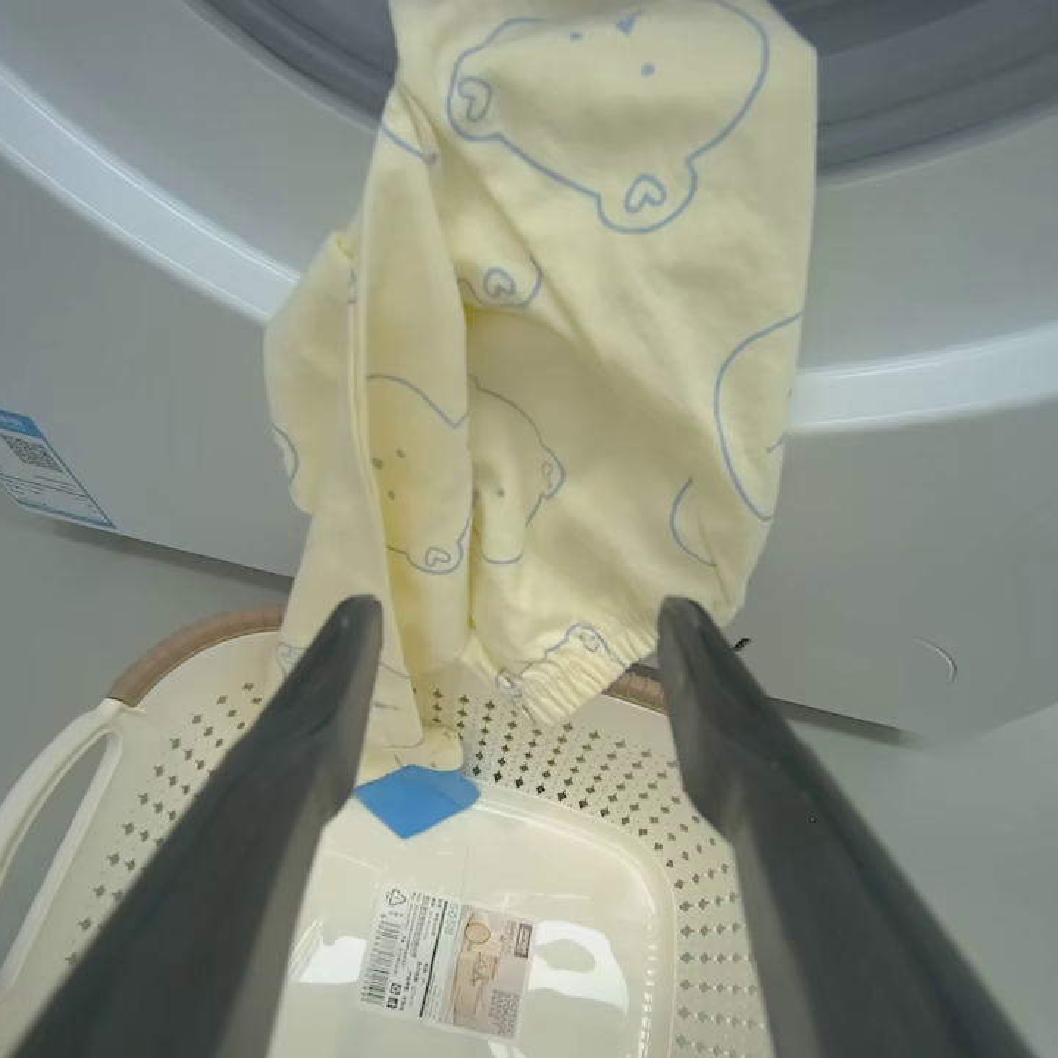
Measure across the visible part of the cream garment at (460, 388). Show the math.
Physical size ≈ 15.5 cm
Edges: (269, 388), (788, 388)
Apparent size = 788 - 269 = 519 px
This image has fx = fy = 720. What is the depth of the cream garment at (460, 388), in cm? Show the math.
Distance = focal length * physical size / apparent size = 720 * 15.5 / 519 = 21.5 cm
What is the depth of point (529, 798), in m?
0.387
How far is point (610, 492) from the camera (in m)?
0.245
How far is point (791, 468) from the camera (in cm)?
25.1
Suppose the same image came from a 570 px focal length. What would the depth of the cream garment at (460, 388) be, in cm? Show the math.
Distance = focal length * physical size / apparent size = 570 * 15.5 / 519 = 17.0 cm
